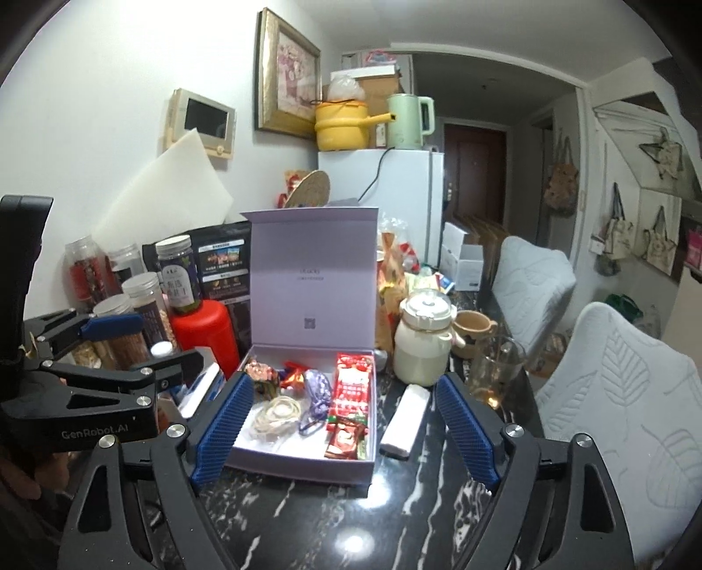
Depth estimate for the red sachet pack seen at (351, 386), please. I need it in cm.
Around 38.7 cm
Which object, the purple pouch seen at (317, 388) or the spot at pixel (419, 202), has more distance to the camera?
The spot at pixel (419, 202)
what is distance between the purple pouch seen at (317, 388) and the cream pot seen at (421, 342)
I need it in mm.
Around 174 mm
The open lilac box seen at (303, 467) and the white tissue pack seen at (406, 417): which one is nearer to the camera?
The open lilac box
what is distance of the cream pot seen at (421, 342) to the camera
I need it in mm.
Around 400 mm
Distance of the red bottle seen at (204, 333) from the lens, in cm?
Around 36.3 cm
